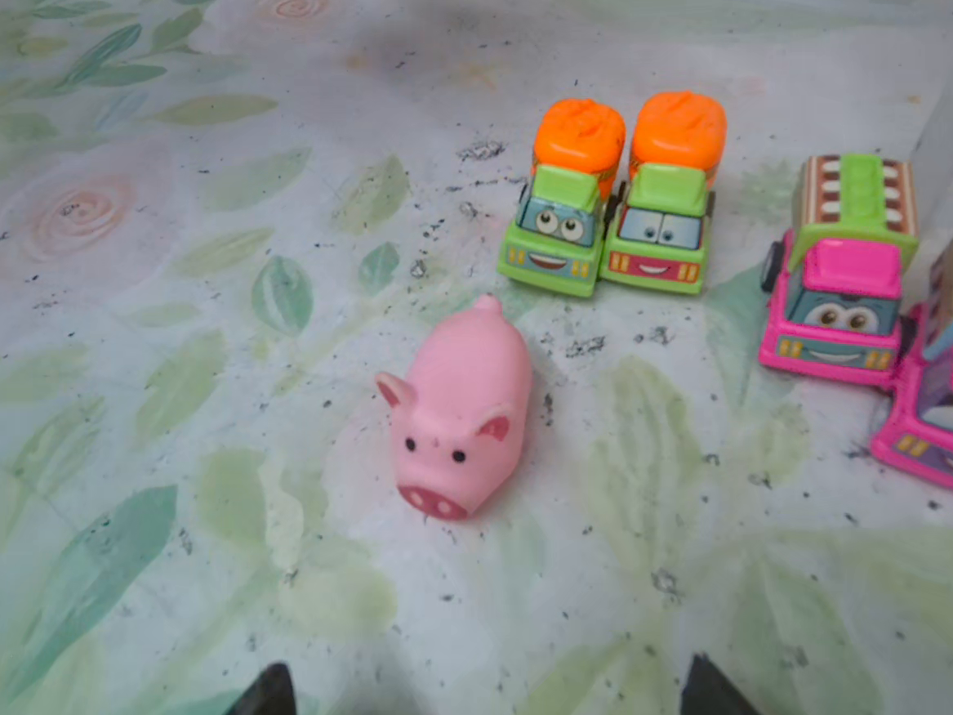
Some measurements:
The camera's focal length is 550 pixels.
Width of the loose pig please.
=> 1.5 inches
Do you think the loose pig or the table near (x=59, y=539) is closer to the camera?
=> the loose pig
